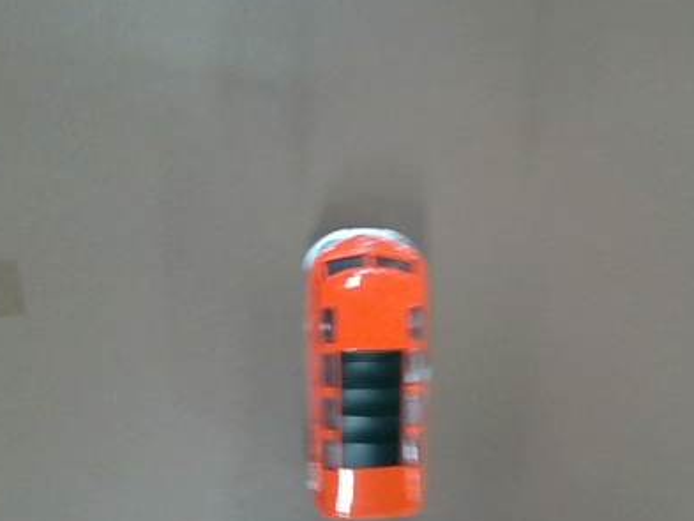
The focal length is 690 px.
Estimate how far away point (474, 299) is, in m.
0.33
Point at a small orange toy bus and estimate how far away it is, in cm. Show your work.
Location: (366, 272)
Edge pixels: (365, 228), (370, 517)
Span in the image = sqrt((370 - 365)**2 + (517 - 228)**2) = 289 px
Actual span ~ 12.4 cm
Distance from the camera = focal length * actual span / span in the image = 690 * 12.4 / 289 = 29.6 cm
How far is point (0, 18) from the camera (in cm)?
26.0
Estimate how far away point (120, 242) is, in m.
0.29
